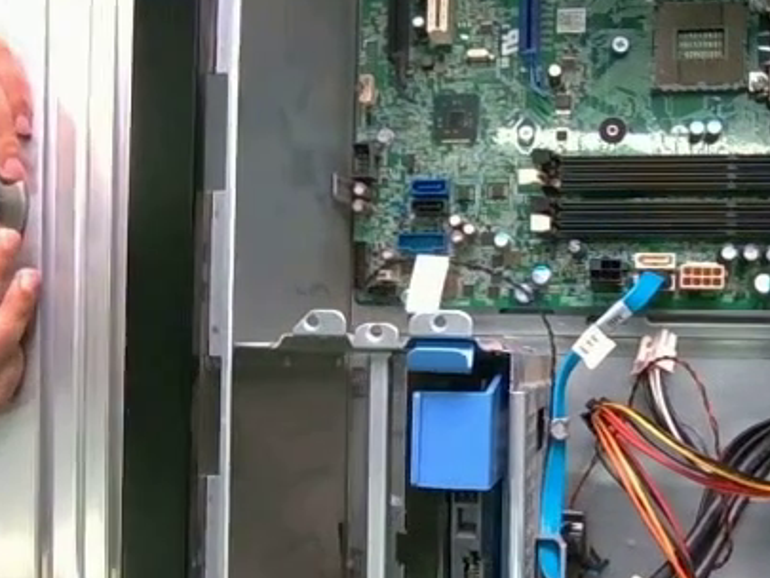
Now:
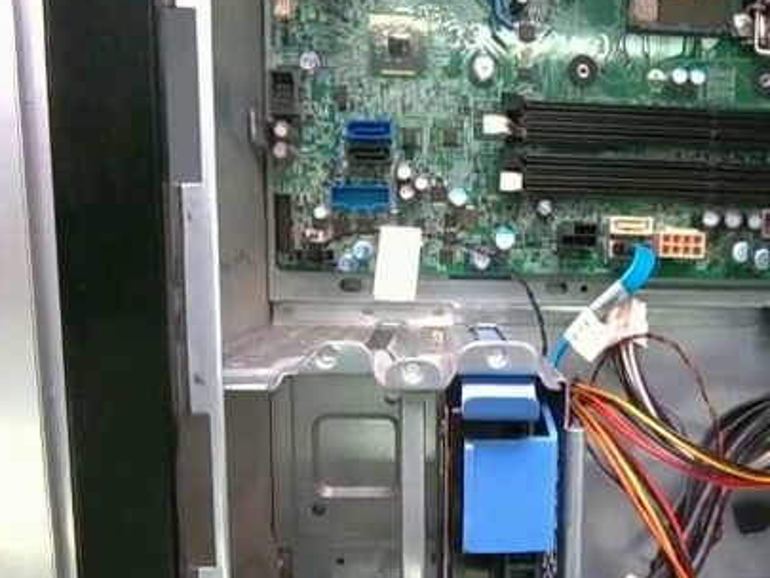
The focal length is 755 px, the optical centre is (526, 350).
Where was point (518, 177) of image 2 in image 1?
[547, 219]
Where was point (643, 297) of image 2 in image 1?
[674, 329]
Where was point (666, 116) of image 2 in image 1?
[686, 164]
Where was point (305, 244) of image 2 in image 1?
[376, 281]
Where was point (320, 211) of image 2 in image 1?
[387, 254]
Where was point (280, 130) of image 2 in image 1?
[358, 189]
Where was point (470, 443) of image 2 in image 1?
[418, 393]
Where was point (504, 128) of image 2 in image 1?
[536, 178]
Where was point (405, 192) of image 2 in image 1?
[456, 236]
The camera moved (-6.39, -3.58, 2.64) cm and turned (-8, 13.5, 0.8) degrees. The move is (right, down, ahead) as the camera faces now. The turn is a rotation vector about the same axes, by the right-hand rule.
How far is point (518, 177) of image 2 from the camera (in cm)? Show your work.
Same point in image 1: (547, 219)
Lens distortion: small
Corrected for the turn = (547, 219) rotated by (8, -13.5, -0.8) degrees = (361, 103)
Shift in x = 361 - 518 = -157 px
Pixels from centre = 361 - 526 = -165 px
Depth = (focal length * move right - pixels from centre * move ahead) / shift = (755 * (-6.39) - (-165) * 2.64) / (-157) = (-4824.45 - (-435.6)) / (-157) = -4388.85 / (-157) = 28.0 cm
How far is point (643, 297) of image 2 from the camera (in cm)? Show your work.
Same point in image 1: (674, 329)
Lens distortion: small
Corrected for the turn = (674, 329) rotated by (8, -13.5, -0.8) degrees = (494, 222)
Shift in x = 494 - 643 = -149 px
Pixels from centre = 494 - 526 = -32 px
Depth = (focal length * move right - pixels from centre * move ahead) / shift = (755 * (-6.39) - (-32) * 2.64) / (-149) = (-4824.45 - (-84.48)) / (-149) = -4739.97 / (-149) = 31.8 cm
